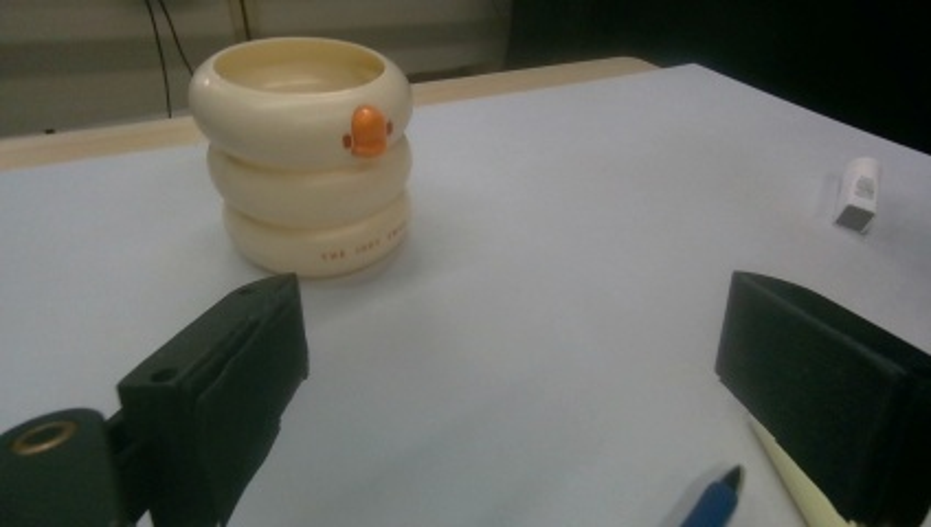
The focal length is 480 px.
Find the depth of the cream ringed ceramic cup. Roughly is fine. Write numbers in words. Twenty centimetres.
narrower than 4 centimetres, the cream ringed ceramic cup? No.
